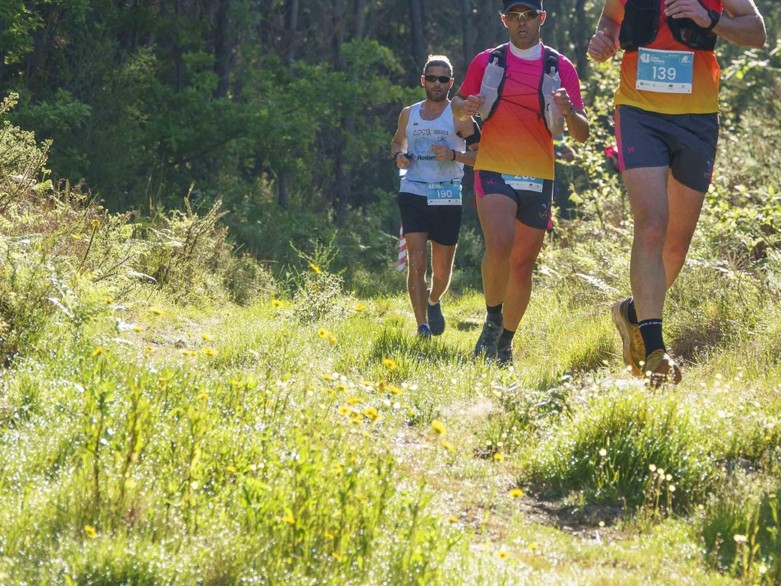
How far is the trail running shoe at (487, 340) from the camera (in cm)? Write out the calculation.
Opposite edges: (492, 317), (484, 358)
True span across the view ≈ 18.4 cm
Span in the image = √((492 - 484)² + (358 - 317)²) = 42 px
Focal length ≈ 4960 px
Depth = focal length · true span / span in the image = 4960 · 18.4 / 42 = 2173.0 cm
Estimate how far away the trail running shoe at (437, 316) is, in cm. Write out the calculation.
Opposite edges: (433, 302), (439, 335)
True span across the view ≈ 19.9 cm
Span in the image = √((439 - 433)² + (335 - 302)²) = 34 px
Depth = focal length · true span / span in the image = 4960 · 19.9 / 34 = 2903.1 cm
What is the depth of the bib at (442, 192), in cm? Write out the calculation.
Opposite edges: (426, 192), (461, 192)
True span across the view ≈ 20.0 cm
Span in the image = 461 - 426 = 35 px
Depth = focal length · true span / span in the image = 4960 · 20.0 / 35 = 2834.3 cm
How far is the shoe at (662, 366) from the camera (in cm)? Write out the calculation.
Opposite edges: (654, 351), (676, 384)
True span across the view ≈ 13.7 cm
Span in the image = √((676 - 654)² + (384 - 351)²) = 40 px
Depth = focal length · true span / span in the image = 4960 · 13.7 / 40 = 1698.8 cm
